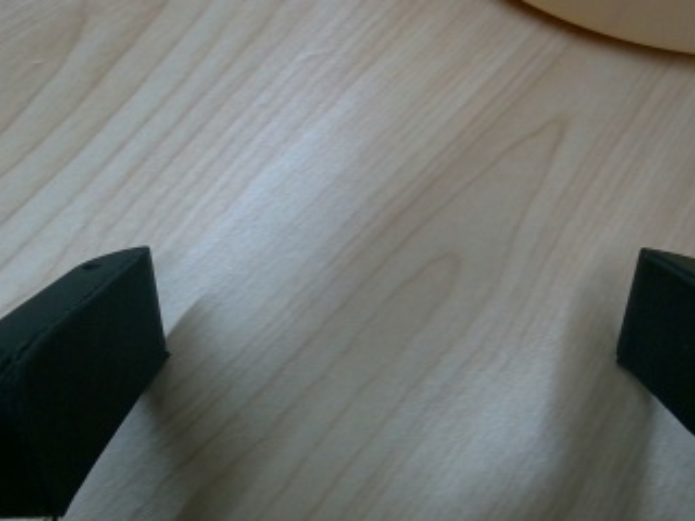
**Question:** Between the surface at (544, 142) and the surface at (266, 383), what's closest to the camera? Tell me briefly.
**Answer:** Closer: the surface at (266, 383)

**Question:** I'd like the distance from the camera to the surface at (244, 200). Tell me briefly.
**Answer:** Depth: 11.8 centimetres.

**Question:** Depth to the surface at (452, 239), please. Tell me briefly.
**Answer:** About 11.2 centimetres from the camera.

